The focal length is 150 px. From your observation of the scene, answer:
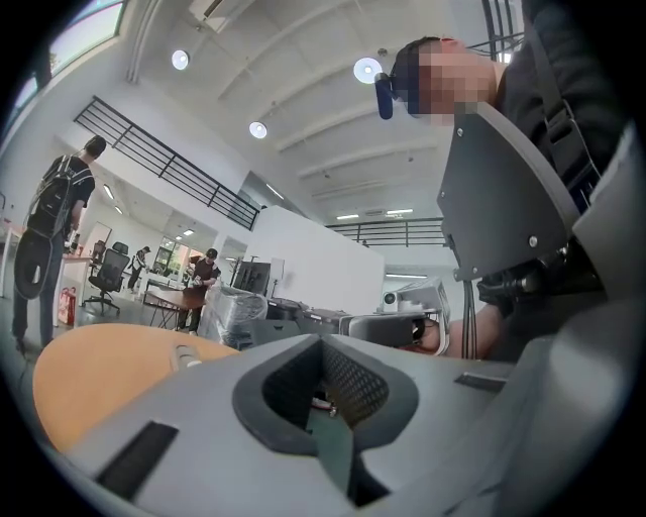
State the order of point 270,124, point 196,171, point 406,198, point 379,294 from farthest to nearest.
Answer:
1. point 406,198
2. point 270,124
3. point 196,171
4. point 379,294

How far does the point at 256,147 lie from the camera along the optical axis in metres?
5.840

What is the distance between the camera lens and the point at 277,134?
572.6cm

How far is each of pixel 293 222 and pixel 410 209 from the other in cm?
708.6

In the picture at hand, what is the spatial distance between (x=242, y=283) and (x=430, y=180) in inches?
351.37

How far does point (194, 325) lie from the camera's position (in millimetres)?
2645

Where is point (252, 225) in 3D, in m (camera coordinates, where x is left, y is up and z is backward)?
(3.048, 1.285, -6.240)

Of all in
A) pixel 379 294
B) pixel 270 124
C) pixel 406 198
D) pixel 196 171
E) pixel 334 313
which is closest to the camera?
pixel 334 313

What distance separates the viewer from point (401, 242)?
17.092 feet

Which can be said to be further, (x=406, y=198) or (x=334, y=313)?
(x=406, y=198)

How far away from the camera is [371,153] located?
5696mm

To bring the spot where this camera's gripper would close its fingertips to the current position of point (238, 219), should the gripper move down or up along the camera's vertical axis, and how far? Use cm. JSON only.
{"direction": "up", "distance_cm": 155.3}

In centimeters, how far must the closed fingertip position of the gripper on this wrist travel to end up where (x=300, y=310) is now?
278.4

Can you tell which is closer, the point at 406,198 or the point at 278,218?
the point at 278,218

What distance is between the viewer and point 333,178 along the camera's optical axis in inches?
301.76

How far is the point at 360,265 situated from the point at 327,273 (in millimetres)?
830

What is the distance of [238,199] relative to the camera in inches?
221.08

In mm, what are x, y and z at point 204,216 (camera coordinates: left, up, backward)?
(4091, 1333, -4411)

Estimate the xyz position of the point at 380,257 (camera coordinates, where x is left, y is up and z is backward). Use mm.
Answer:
(-1250, -64, -3200)

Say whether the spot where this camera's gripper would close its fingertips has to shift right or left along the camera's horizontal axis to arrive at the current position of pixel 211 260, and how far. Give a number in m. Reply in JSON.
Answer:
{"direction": "left", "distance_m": 2.449}

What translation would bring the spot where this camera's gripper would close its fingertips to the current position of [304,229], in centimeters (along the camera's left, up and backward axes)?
(56.0, 81.6, -439.2)

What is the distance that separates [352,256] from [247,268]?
307.7 cm

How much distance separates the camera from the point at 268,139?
19.677 ft

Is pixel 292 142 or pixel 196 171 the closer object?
pixel 196 171

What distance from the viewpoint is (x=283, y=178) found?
23.911ft

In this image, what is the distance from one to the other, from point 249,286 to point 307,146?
6460 millimetres

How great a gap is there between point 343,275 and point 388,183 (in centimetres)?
611.9
